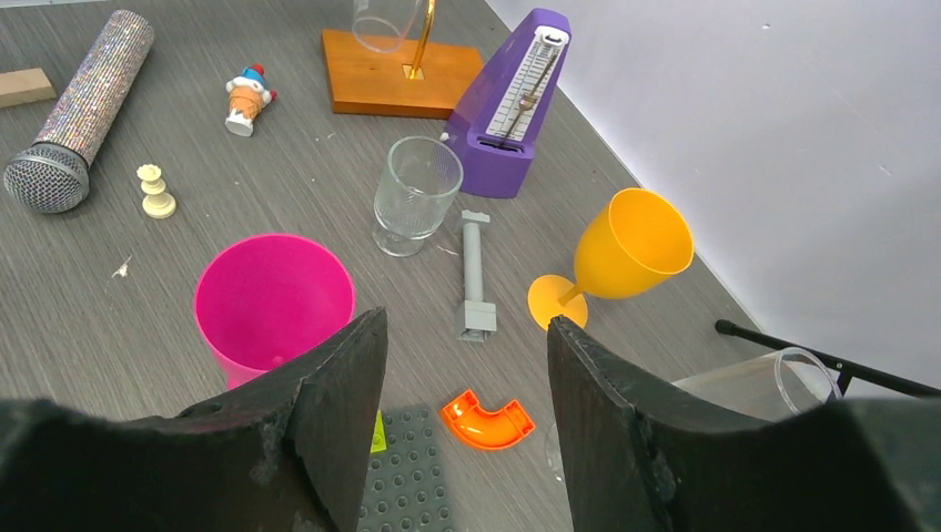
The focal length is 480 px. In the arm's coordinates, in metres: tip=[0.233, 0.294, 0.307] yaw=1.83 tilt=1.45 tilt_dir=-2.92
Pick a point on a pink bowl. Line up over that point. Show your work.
Pink bowl: at (275, 290)
Going straight down, the gripper lands at: (346, 470)
Gap right in the picture ≈ -0.074 m
Gap up in the picture ≈ 0.089 m
Picture right, in the arm's axes = (cos(yaw), sin(yaw)) = (cos(1.83), sin(1.83)) = (-0.256, 0.967)
Picture up, in the arm's axes = (-sin(yaw), cos(yaw)) = (-0.967, -0.256)
Move = gap right × picture right + gap up × picture up = -0.074 × (-0.256, 0.967) + 0.089 × (-0.967, -0.256) = (-0.067, -0.094) m
Goal = tip + move = (0.233, 0.294) + (-0.067, -0.094) = (0.166, 0.200) m
Distance to move = √((-0.067)² + (-0.094)²) = 0.115 m
Lined up before the move (within 0.02 m)? 0.115 ≥ 0.02, so no
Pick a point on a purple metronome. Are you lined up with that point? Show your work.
Purple metronome: at (498, 116)
Going straight down, the gripper lands at: (346, 470)
Gap right in the picture ≈ 0.096 m
Gap up in the picture ≈ 0.338 m
Picture right, in the arm's axes = (cos(yaw), sin(yaw)) = (cos(1.83), sin(1.83)) = (-0.256, 0.967)
Picture up, in the arm's axes = (-sin(yaw), cos(yaw)) = (-0.967, -0.256)
Move = gap right × picture right + gap up × picture up = 0.096 × (-0.256, 0.967) + 0.338 × (-0.967, -0.256) = (-0.351, 0.006) m
Goal = tip + move = (0.233, 0.294) + (-0.351, 0.006) = (-0.118, 0.300) m
Distance to move = √((-0.351)² + 0.006²) = 0.351 m
Lined up (within 0.02 m)? 0.351 ≥ 0.02, so no
